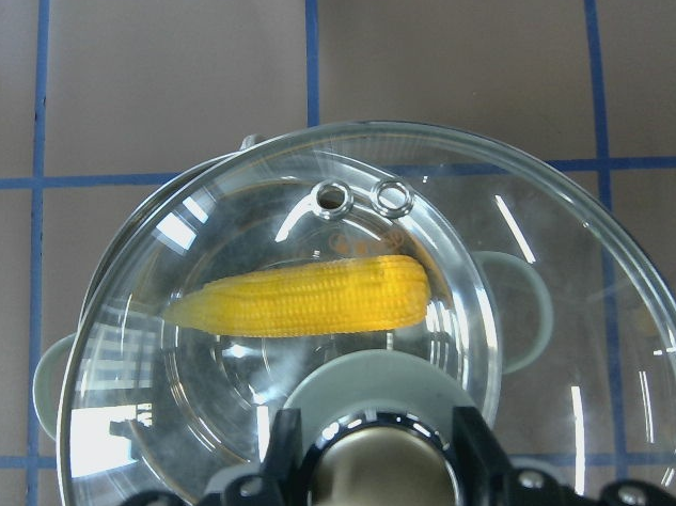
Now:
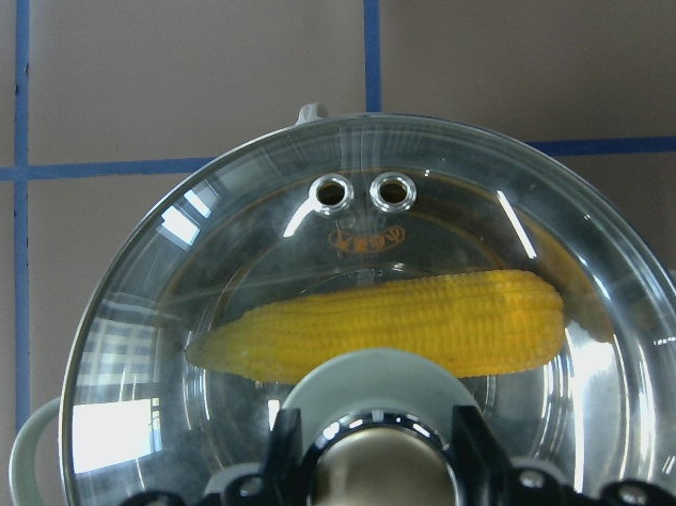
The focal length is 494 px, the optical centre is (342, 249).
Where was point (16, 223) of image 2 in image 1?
[33, 222]
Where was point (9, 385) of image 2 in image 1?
[23, 349]
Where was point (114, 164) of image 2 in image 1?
[111, 176]
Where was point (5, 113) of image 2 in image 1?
[26, 136]
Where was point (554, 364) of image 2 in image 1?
[423, 321]
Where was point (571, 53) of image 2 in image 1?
[463, 95]
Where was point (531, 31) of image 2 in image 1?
[433, 77]
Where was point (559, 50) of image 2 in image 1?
[454, 92]
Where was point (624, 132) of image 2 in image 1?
hidden
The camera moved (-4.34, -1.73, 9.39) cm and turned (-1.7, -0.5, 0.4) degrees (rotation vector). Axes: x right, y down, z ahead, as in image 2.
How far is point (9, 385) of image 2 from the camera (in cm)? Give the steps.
Match in image 1: (23, 349)
Lens distortion: small
Without the rotation = (23, 349) rotated by (1.7, 0.5, -0.4) degrees = (31, 335)
Disparity in y = 335 - 385 = -50 px
Pixels from centre = 335 - 249 = 86 px
Depth = (focal length * move down - pixels from centre * move ahead) / disparity = (494 * (-1.73) - 86 * 9.39) / (-50) = (-854.62 - 807.54) / (-50) = -1662.16 / (-50) = 33.2 cm
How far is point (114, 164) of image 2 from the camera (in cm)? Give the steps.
Match in image 1: (111, 176)
Lens distortion: small
Without the rotation = (111, 176) rotated by (1.7, 0.5, -0.4) degrees = (115, 163)
Disparity in x = 115 - 114 = 1 px, too small to triangulate
Depth by eye ~ 33.2 cm
